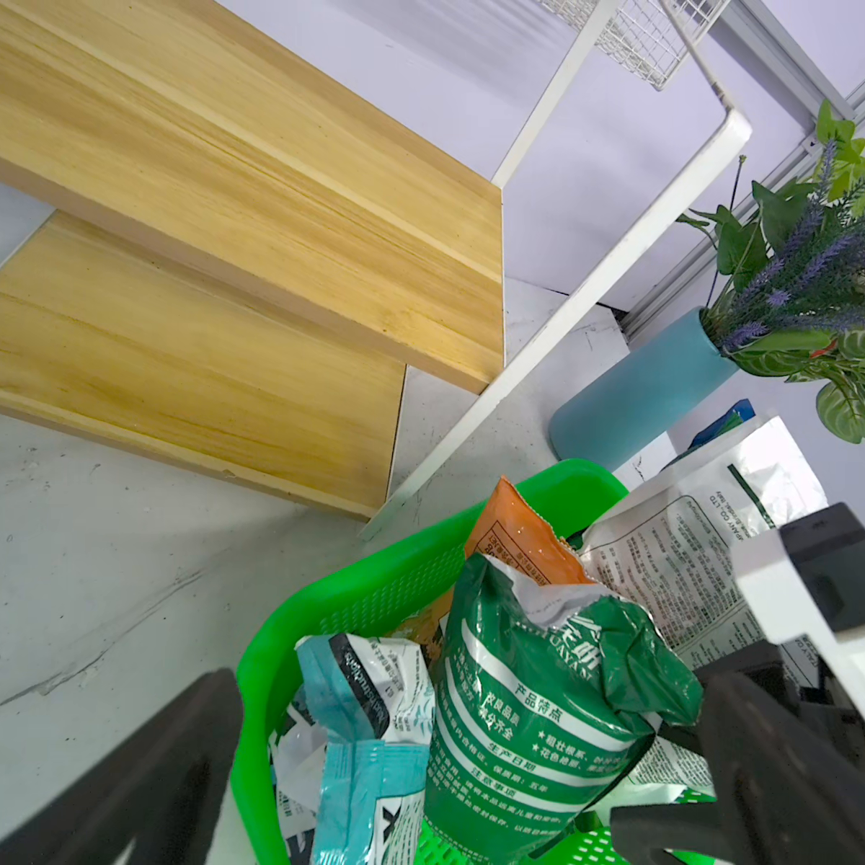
Fingertip proximity: the perforated green plastic basket located at 391,584 or the blue vase located at 659,383?
=> perforated green plastic basket
